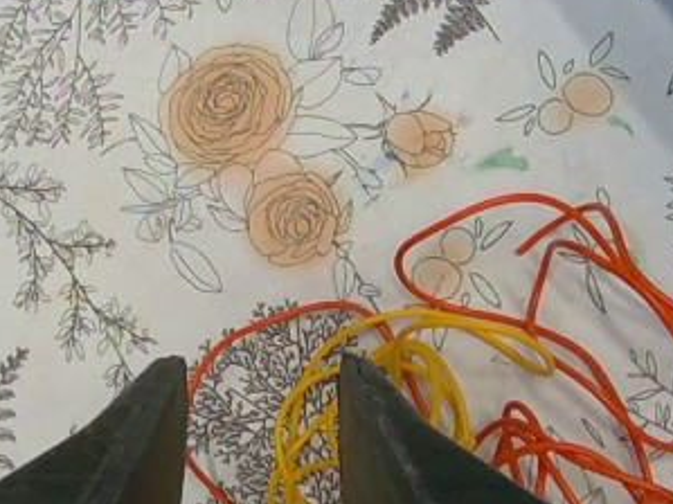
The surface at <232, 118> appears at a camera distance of 254 millimeters.
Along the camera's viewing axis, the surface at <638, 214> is 220 millimeters out.
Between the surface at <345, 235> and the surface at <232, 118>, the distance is 50 millimeters.
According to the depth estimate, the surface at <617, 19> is 235 millimeters from the camera.
